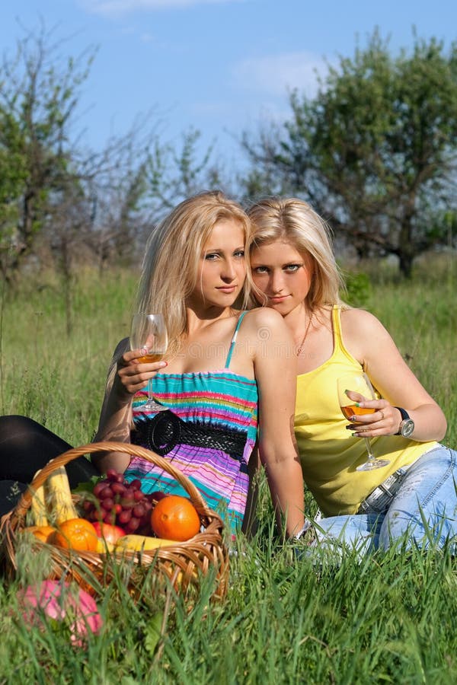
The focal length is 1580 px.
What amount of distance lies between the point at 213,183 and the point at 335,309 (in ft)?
107

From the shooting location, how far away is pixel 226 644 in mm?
4105

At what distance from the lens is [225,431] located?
20.4 ft

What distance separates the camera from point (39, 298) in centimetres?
2119

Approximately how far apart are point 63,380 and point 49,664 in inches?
283

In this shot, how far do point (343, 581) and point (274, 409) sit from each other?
56.1 inches

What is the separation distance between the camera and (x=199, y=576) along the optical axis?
14.7ft

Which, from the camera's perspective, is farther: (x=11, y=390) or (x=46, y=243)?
(x=46, y=243)

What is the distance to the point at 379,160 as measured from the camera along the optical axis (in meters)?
37.5

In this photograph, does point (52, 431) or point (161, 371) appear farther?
point (52, 431)

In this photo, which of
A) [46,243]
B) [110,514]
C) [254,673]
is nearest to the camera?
[254,673]

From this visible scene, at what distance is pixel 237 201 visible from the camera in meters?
6.95

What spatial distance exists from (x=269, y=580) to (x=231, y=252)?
79.3 inches

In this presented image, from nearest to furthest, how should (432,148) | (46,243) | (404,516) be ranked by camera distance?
(404,516) → (46,243) → (432,148)

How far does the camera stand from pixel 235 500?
20.0 ft

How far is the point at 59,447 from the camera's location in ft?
22.3

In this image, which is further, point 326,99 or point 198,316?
point 326,99

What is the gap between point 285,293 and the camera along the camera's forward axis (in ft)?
22.4

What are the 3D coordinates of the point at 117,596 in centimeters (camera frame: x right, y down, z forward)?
(-31, 71, 439)

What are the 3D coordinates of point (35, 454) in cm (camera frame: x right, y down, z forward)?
(-81, 47, 659)

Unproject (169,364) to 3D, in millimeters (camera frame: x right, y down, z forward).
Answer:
(-247, 91, 6609)

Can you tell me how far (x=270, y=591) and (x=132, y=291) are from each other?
1752 centimetres

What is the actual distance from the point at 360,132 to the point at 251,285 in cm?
3199
